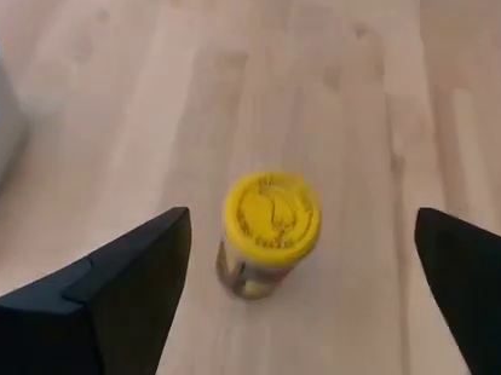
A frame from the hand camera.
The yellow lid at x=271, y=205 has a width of 1.8 in.
